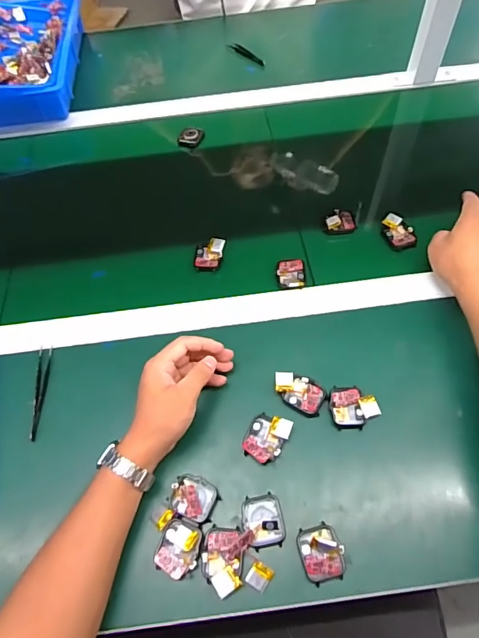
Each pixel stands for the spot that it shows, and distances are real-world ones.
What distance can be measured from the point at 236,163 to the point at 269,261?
61.3 centimetres

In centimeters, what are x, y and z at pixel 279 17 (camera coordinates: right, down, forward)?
(8.9, -68.1, 99.0)

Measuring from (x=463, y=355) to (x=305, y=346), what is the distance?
0.560ft

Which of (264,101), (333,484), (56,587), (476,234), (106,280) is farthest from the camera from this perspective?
(264,101)

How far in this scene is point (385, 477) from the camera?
440mm

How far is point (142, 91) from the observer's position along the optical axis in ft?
2.631

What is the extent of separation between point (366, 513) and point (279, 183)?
1107mm

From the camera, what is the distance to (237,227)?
144.7cm

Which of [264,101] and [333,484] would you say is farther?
[264,101]

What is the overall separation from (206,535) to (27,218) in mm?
1005

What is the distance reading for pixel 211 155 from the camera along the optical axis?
3.471 ft

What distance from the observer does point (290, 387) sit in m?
0.482

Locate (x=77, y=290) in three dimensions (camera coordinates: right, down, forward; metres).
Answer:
(-0.217, -0.038, 0.587)

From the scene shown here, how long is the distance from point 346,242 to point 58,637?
0.528 m

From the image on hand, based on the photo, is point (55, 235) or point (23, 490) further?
point (55, 235)

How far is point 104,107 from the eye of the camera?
79.3cm

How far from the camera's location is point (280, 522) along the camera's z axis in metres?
0.424

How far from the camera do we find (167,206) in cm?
125.4

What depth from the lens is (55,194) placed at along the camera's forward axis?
3.668ft

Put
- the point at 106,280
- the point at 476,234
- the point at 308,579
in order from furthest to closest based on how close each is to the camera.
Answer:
the point at 106,280 → the point at 476,234 → the point at 308,579

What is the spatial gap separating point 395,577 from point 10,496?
38.2 centimetres

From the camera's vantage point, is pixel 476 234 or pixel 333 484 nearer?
pixel 333 484

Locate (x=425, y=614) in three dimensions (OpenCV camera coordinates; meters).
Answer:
(0.233, 0.371, 0.551)
